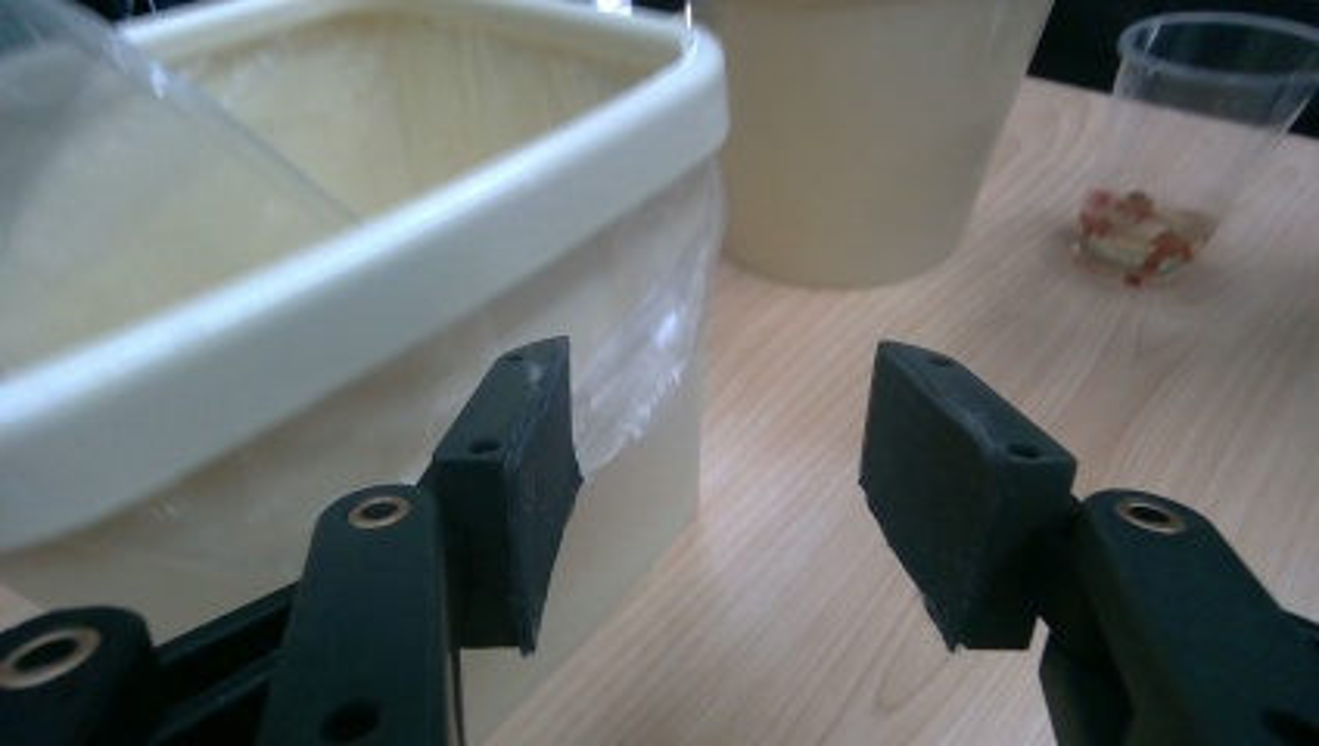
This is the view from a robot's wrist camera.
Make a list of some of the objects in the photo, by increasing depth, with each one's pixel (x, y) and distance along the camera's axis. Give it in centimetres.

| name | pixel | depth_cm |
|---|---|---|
| beige plastic container | [514, 172] | 10.4 |
| clear plastic bag | [129, 194] | 19.0 |
| clear plastic cup | [1202, 101] | 25.1 |
| beige plastic container | [863, 141] | 26.2 |

